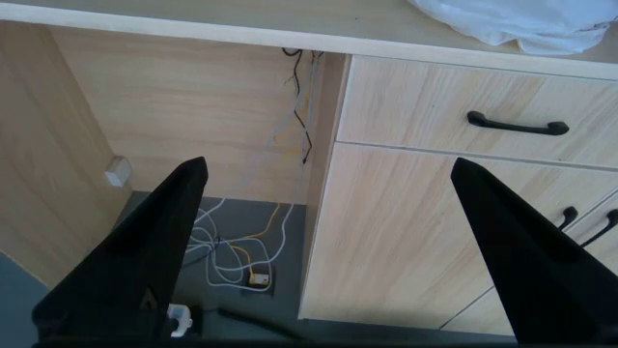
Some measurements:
What's the range from the camera to point x=407, y=138? Round it.
approx. 44 centimeters

What's the range from the camera to the drawer handle at x=517, y=127? Round it.
approx. 40 centimeters

What's the range from the camera to point x=55, y=274? Round it.
approx. 101 centimeters

What's the range from the camera to point x=468, y=239? Round it.
approx. 63 centimeters

What's the range from the camera to point x=599, y=141? Round it.
approx. 44 centimeters

What's the range from the camera to point x=139, y=187? Round it.
approx. 131 centimeters

